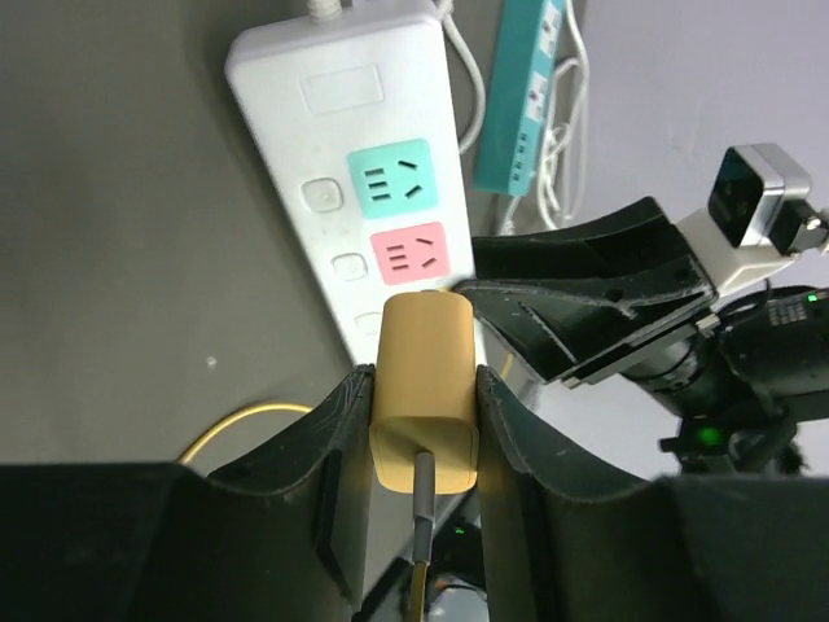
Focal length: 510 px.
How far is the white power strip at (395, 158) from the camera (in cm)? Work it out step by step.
True span: about 8.0 cm
Edge pixels: (285, 208), (456, 131)
Apparent span = sqrt((456 - 285)^2 + (208 - 131)^2) = 188 px
Depth = focal length * true span / apparent span = 510 * 8.0 / 188 = 21.7 cm
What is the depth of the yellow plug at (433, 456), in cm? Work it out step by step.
True span: about 2.7 cm
Edge pixels: (372, 456), (477, 456)
Apparent span = 477 - 372 = 105 px
Depth = focal length * true span / apparent span = 510 * 2.7 / 105 = 13.1 cm
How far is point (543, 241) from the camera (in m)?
0.28
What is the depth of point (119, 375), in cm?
18.8
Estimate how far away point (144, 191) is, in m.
0.18
